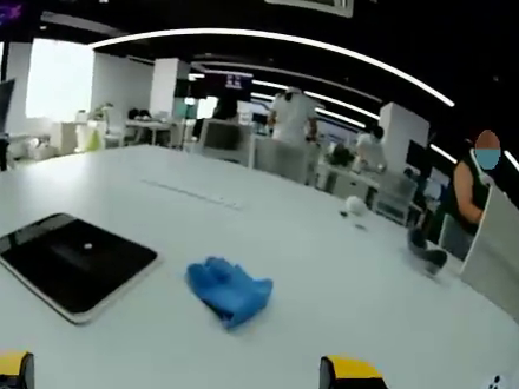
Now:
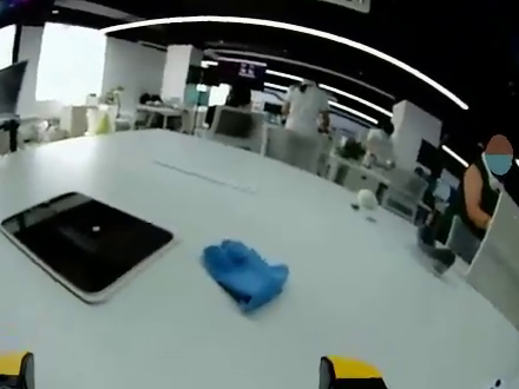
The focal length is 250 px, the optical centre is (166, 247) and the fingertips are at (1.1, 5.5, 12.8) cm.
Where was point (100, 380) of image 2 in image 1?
out of view
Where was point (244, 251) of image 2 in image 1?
[228, 268]
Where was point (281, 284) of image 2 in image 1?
[265, 299]
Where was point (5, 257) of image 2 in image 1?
out of view
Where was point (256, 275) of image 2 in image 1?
[240, 291]
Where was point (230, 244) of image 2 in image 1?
[214, 261]
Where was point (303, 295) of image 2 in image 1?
[290, 307]
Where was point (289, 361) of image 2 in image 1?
[275, 375]
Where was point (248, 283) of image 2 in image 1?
[231, 300]
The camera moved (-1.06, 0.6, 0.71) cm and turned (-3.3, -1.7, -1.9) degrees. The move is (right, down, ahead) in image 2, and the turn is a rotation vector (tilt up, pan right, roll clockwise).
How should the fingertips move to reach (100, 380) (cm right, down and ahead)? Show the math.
Same point in image 1: out of view, so can't triangulate
Estimated depth ≈ 16.8 cm
Right of the camera ≈ -5.0 cm
Down from the camera ≈ 10.2 cm
From the fingertips = (right, down, depth) − fingertips = (-5.0, 10.2, 16.8) − (1.1, 5.5, 12.8) = (-6.1, 4.7, 4.0) cm
Between the fingers? no
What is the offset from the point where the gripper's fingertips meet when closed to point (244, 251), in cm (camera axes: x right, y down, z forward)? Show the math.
Same point in image 1: (228, 268)
Lens distortion: small
Without the rotation = (228, 268) rotated by (3.3, 1.7, 1.9) degrees = (235, 256)
Disparity in x = 235 − 244 = -9 px, too small to triangulate
Estimated depth ≈ 30.1 cm
Right of the camera ≈ 9.7 cm
Down from the camera ≈ 0.5 cm
From the fingertips = (right, down, depth) − fingertips = (9.7, 0.5, 30.1) − (1.1, 5.5, 12.8) = (8.6, -5.0, 17.3) cm
Between the fingers? no
